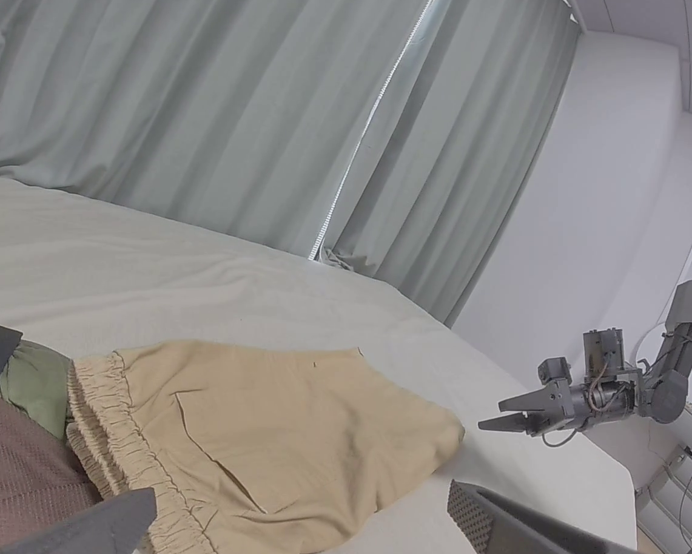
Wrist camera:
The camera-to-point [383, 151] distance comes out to 4.7ft.
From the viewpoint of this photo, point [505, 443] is 1.7ft away.
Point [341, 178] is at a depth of 4.5ft.
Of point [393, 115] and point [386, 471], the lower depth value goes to point [386, 471].
